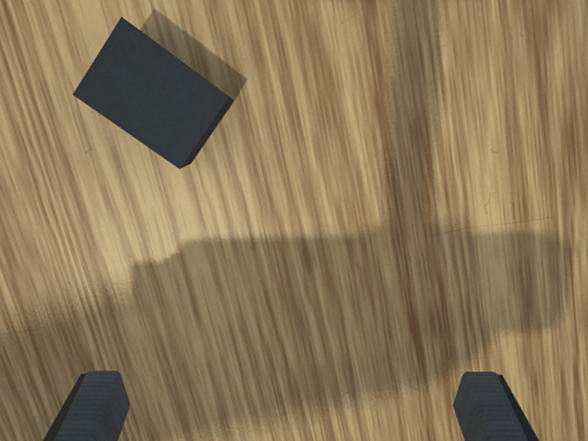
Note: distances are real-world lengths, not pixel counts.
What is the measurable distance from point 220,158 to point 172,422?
0.337ft

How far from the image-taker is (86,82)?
4.88 inches

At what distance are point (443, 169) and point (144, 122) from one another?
0.327 ft

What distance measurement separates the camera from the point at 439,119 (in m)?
0.151

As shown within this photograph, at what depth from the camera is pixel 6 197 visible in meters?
0.149

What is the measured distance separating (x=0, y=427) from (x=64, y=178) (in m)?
0.099

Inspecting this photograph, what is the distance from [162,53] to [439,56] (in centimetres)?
8.8

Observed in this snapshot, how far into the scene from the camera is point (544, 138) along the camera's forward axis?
15.4 centimetres

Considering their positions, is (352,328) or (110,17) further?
(352,328)

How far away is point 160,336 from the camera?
0.162m

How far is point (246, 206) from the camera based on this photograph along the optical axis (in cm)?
15.4

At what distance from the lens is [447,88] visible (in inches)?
5.85

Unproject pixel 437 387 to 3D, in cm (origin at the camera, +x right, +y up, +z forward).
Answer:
(5.6, -6.5, 17.2)

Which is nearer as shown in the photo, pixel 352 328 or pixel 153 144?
pixel 153 144

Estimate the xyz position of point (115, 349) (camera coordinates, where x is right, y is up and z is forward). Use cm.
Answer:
(-6.5, -4.7, 16.2)

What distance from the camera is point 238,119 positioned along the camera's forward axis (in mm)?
147

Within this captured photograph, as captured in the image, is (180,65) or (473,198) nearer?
(180,65)
